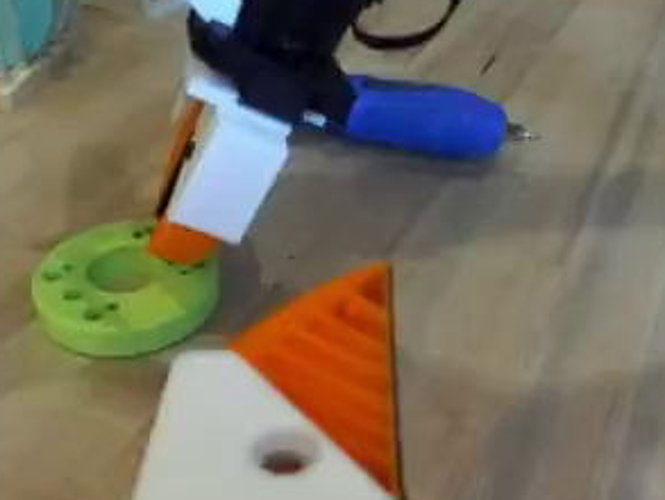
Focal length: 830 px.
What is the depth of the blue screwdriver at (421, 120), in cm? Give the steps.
Real size ≈ 4.4 cm
Endpoints: (417, 151), (426, 84)
Size in pixels = √((426 − 417)² + (151 − 84)²) = 68 px
Distance from the camera = focal length × real size ÷ size in pixels = 830 × 4.4 ÷ 68 = 53.7 cm
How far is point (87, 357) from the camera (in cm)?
39.1
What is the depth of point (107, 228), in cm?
44.0
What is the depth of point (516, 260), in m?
0.475
